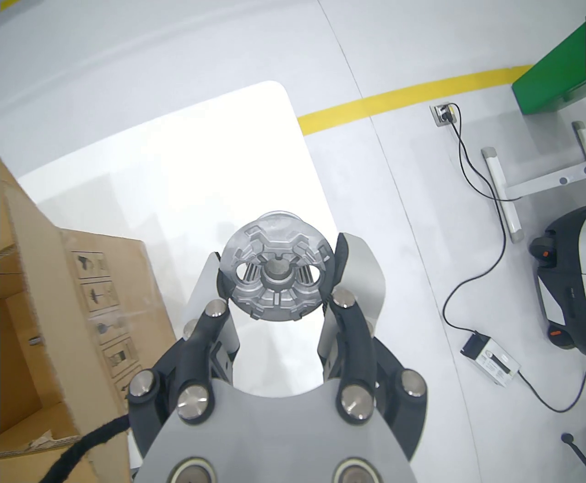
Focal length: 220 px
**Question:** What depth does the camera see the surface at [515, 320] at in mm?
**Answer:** Looks like 950 millimeters.

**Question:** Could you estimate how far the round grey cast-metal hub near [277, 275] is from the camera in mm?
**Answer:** The camera is 114 millimeters from the round grey cast-metal hub near [277, 275].

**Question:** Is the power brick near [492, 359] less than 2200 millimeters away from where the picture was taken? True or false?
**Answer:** True.

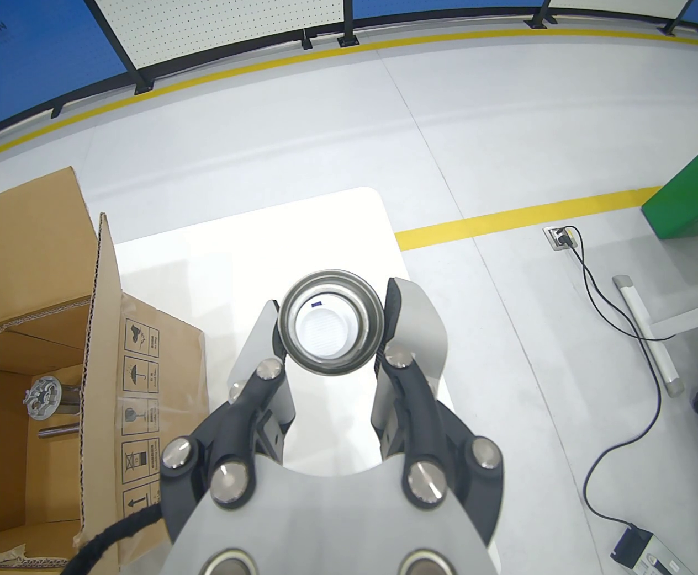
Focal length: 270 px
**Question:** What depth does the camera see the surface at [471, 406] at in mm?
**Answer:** Looks like 866 millimeters.

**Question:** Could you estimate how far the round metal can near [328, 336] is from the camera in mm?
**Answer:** The camera is 101 millimeters from the round metal can near [328, 336].

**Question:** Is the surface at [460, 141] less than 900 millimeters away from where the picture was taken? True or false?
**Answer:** False.

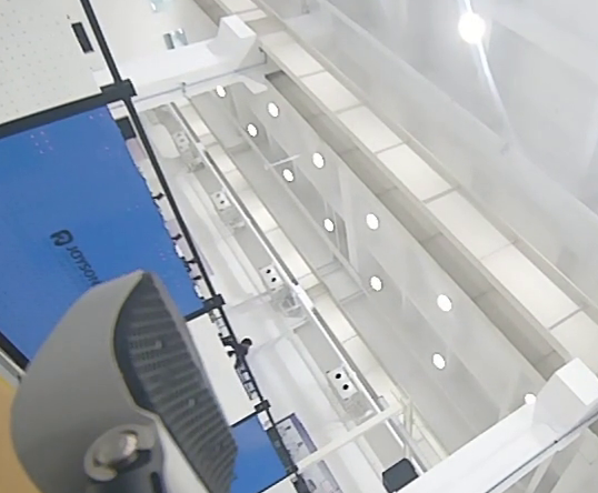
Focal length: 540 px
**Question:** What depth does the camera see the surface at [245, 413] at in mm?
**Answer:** Looks like 4138 millimeters.

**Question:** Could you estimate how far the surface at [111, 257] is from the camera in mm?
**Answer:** The camera is 2869 millimeters from the surface at [111, 257].

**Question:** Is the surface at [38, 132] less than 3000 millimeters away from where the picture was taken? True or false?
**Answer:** True.

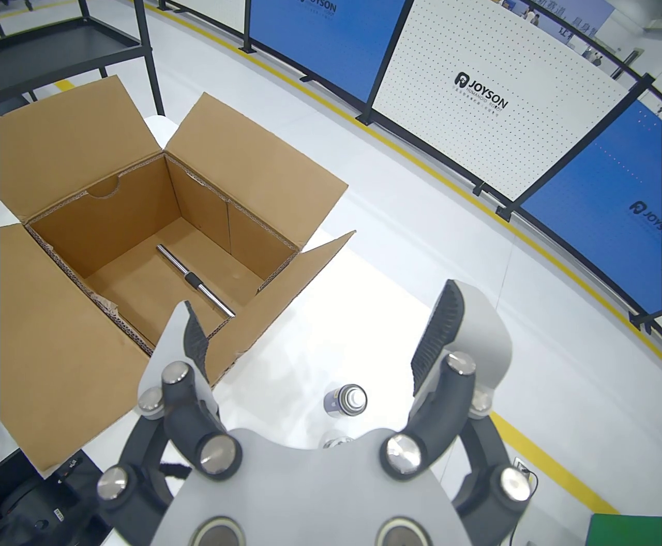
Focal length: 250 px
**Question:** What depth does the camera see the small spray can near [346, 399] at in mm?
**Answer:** Looks like 350 millimeters.

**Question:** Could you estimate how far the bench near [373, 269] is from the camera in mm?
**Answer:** The camera is 585 millimeters from the bench near [373, 269].

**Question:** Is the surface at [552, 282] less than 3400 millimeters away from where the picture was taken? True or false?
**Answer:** True.

